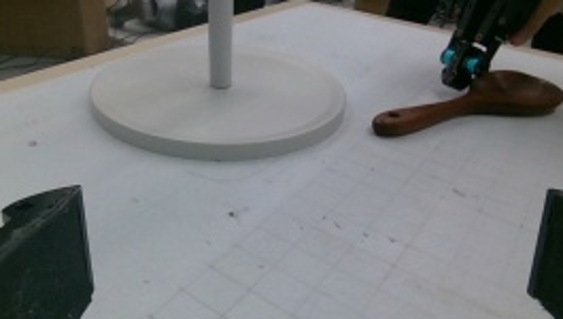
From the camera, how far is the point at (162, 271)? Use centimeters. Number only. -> 21.7
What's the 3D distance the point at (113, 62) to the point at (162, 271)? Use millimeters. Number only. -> 259
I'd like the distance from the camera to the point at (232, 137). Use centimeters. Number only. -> 31.2
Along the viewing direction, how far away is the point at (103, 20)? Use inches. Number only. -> 88.5
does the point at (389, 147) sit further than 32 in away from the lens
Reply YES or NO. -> NO
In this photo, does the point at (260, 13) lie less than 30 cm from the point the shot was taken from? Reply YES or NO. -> NO
